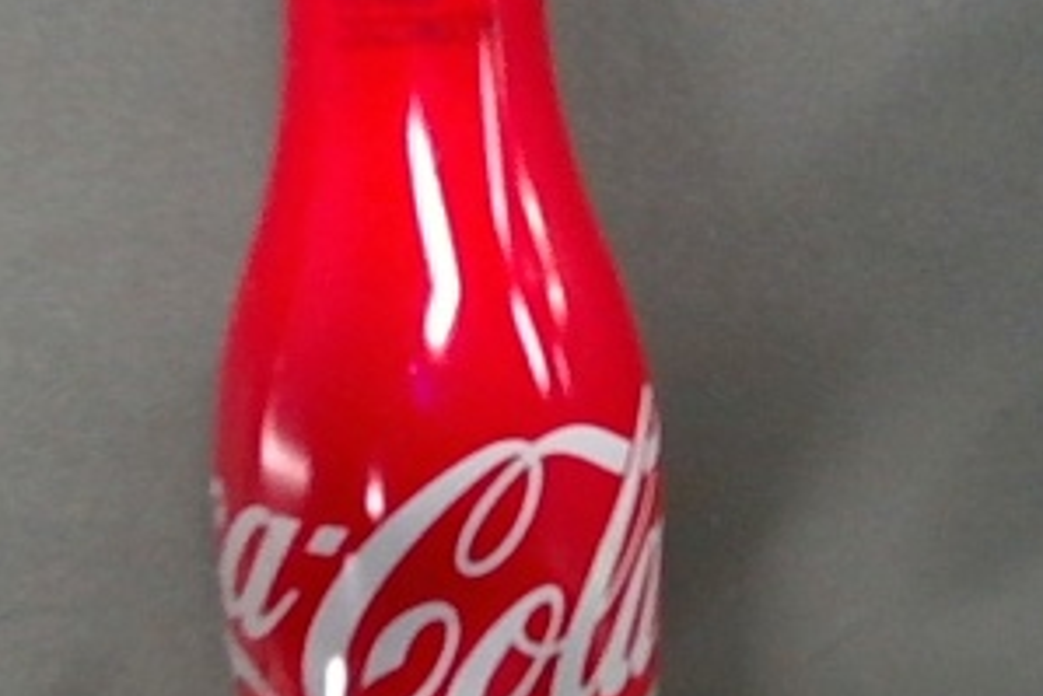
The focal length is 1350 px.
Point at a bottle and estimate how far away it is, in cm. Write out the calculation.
Location: (439, 480)
Opposite edges: (218, 428), (656, 428)
Size in pixels = 656 - 218 = 438 px
True size ≈ 4.5 cm
Depth = focal length * true size / size in pixels = 1350 * 4.5 / 438 = 13.9 cm
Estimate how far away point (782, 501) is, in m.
0.18
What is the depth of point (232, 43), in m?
0.16
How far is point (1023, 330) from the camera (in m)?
0.17
